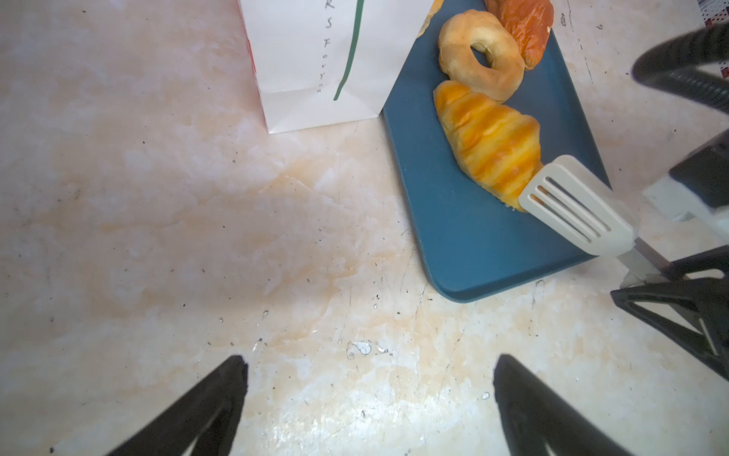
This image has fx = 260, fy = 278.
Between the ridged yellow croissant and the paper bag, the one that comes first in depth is the paper bag.
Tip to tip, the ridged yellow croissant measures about 10.3 cm.
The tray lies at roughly 26.4 cm from the camera.
